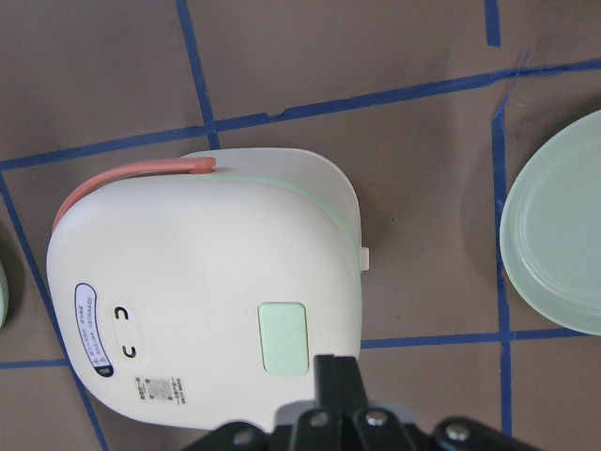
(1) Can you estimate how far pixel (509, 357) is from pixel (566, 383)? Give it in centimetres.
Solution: Roughly 6.2 cm in a straight line.
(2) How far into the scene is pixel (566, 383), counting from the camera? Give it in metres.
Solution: The depth is 0.422 m.
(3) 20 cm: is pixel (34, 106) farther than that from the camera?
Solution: Yes.
